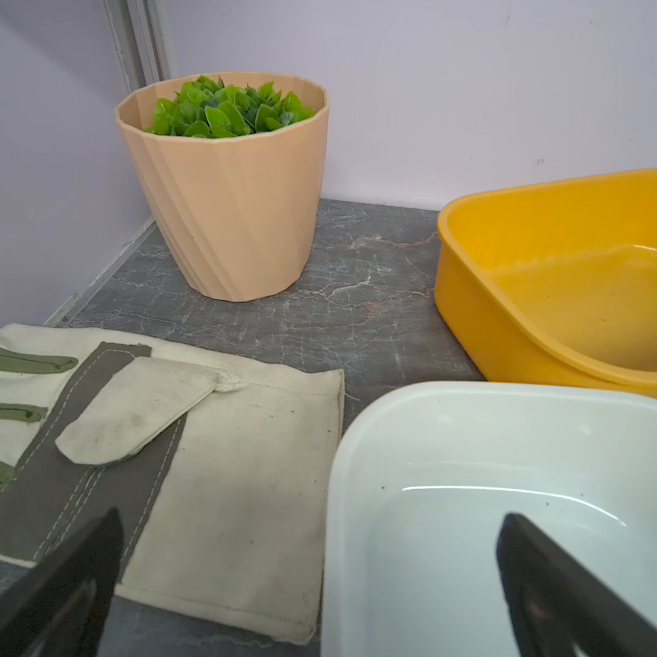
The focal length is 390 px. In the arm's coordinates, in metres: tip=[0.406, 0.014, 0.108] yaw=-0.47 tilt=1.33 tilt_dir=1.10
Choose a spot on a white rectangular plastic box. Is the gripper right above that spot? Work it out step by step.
White rectangular plastic box: pixel (517, 393)
Spot straight below the gripper: (298, 637)
Gap right in the image ≈ 0.095 m
Gap up in the image ≈ 0.066 m
Image right, in the arm's axes = (cos(yaw), sin(yaw)) = (cos(-0.47), sin(-0.47)) = (0.892, -0.453)
Image up, in the arm's axes = (-sin(yaw), cos(yaw)) = (0.453, 0.892)
Move = gap right × image right + gap up × image up = 0.095 × (0.892, -0.453) + 0.066 × (0.453, 0.892) = (0.115, 0.016) m
Goal = tip + move = (0.406, 0.014) + (0.115, 0.016) = (0.521, 0.030) m
Length of the move = √(0.115² + 0.016²) = 0.116 m
Lined up (within 0.02 m)? 0.116 ≥ 0.02, so no
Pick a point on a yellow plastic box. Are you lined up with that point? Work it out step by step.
Yellow plastic box: pixel (475, 304)
Spot straight below the gripper: (298, 637)
Gap right in the image ≈ 0.107 m
Gap up in the image ≈ 0.140 m
Image right, in the arm's axes = (cos(yaw), sin(yaw)) = (cos(-0.47), sin(-0.47)) = (0.892, -0.453)
Image up, in the arm's axes = (-sin(yaw), cos(yaw)) = (0.453, 0.892)
Move = gap right × image right + gap up × image up = 0.107 × (0.892, -0.453) + 0.140 × (0.453, 0.892) = (0.159, 0.076) m
Goal = tip + move = (0.406, 0.014) + (0.159, 0.076) = (0.565, 0.090) m
Length of the move = √(0.159² + 0.076²) = 0.176 m
Lined up (within 0.02 m)? 0.176 ≥ 0.02, so no
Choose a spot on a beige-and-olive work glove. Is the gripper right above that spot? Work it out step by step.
Beige-and-olive work glove: pixel (220, 487)
Spot straight below the gripper: (298, 637)
Gap right in the image ≈ -0.038 m
Gap up in the image ≈ 0.058 m
Image right, in the arm's axes = (cos(yaw), sin(yaw)) = (cos(-0.47), sin(-0.47)) = (0.892, -0.453)
Image up, in the arm's axes = (-sin(yaw), cos(yaw)) = (0.453, 0.892)
Move = gap right × image right + gap up × image up = -0.038 × (0.892, -0.453) + 0.058 × (0.453, 0.892) = (-0.008, 0.069) m
Goal = tip + move = (0.406, 0.014) + (-0.008, 0.069) = (0.398, 0.083) m
Length of the move = √((-0.008)² + 0.069²) = 0.069 m
Lined up (within 0.02 m)? 0.069 ≥ 0.02, so no
